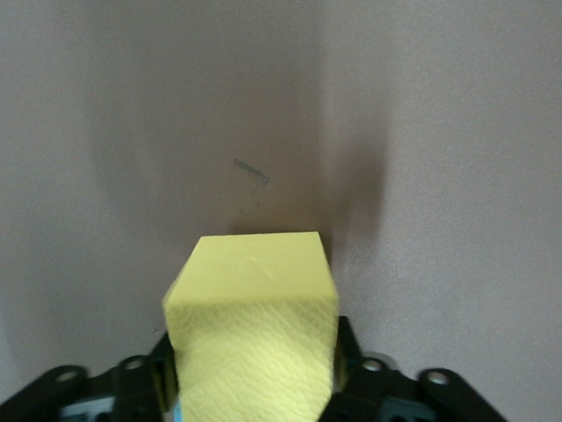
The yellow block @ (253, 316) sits 0.053 meters from the gripper's fingertips.
